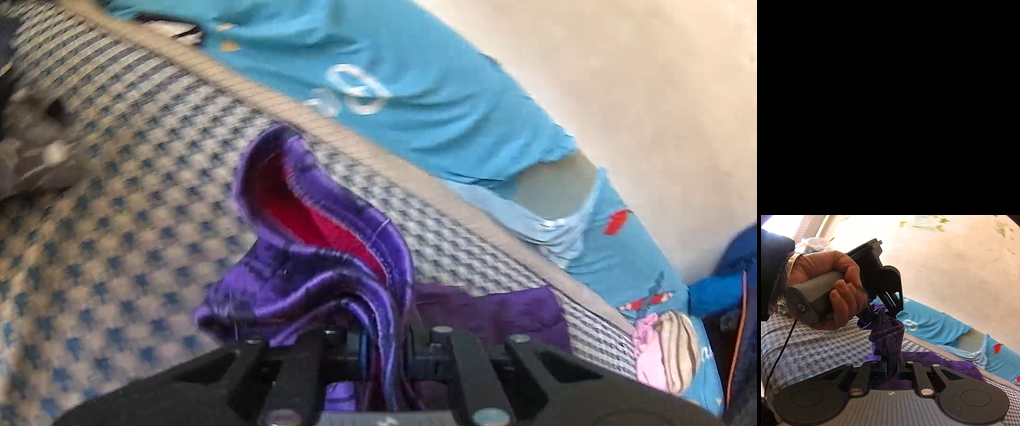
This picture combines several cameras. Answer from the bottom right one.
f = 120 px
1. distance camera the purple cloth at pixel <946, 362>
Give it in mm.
approximately 314 millimeters
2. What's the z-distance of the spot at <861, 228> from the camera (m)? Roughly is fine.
approximately 0.75 meters
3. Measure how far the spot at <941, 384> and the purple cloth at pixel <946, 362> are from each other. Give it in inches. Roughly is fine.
approximately 11 inches
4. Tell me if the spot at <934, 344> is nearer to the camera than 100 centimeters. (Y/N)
Y
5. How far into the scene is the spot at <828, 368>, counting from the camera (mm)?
approximately 224 millimeters
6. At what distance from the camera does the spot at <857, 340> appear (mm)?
approximately 391 millimeters
